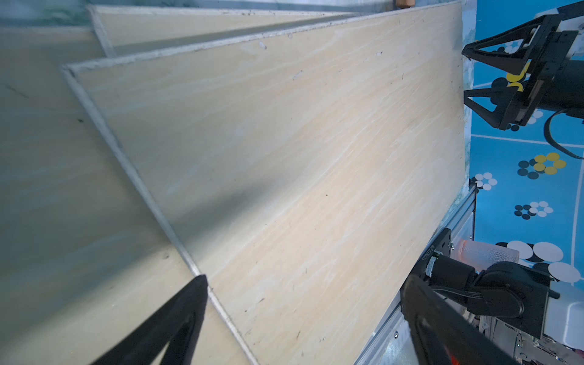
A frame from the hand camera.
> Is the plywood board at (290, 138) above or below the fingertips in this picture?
Above.
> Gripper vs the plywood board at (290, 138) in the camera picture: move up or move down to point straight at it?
Up.
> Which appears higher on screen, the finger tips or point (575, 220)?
Point (575, 220).
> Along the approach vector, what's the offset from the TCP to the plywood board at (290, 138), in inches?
~3.3 in.
